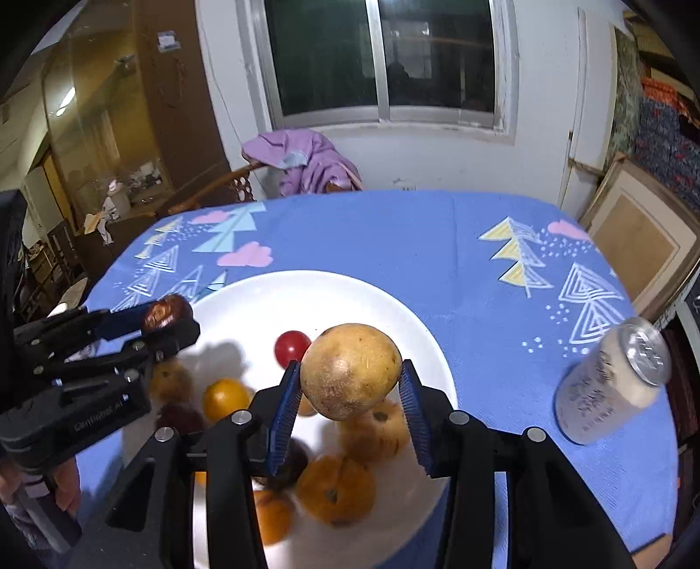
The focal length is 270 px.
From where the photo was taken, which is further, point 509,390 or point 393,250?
point 393,250

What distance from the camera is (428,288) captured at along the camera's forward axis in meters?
0.262

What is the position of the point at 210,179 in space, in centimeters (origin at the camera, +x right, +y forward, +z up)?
(-67.1, 105.9, 56.5)

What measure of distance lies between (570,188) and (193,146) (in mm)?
1763

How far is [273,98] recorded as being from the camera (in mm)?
1025

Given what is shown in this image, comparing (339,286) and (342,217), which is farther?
(342,217)

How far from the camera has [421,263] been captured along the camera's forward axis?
0.943 feet

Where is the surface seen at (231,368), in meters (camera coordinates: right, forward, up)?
(-0.105, 0.213, -0.061)

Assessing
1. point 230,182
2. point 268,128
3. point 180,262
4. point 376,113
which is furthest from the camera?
point 268,128

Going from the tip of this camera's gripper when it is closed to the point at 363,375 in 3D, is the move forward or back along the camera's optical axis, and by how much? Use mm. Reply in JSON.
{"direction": "back", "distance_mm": 30}

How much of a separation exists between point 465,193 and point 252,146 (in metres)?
0.859

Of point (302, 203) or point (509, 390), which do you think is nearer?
point (509, 390)

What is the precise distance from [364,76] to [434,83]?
31.7 centimetres

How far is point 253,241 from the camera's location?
0.353m

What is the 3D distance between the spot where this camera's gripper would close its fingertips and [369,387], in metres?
0.031

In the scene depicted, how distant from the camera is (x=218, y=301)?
0.238m

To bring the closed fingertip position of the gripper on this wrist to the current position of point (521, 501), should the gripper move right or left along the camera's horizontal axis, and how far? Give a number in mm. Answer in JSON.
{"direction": "right", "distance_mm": 44}

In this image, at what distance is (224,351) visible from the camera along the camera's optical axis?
0.225 meters

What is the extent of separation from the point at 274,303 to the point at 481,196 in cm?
35.4

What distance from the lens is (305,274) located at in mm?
245

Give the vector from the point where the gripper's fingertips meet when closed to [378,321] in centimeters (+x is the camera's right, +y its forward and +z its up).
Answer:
(2.0, 8.3, 1.8)

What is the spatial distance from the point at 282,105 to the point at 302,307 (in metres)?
1.324

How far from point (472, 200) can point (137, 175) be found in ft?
5.796

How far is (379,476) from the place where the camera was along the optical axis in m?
0.140

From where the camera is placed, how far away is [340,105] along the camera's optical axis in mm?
1046

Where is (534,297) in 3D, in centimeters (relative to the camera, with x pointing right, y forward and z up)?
(19.0, 23.4, 0.1)

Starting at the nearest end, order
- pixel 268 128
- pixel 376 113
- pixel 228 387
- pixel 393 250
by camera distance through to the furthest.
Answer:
pixel 228 387 → pixel 393 250 → pixel 376 113 → pixel 268 128
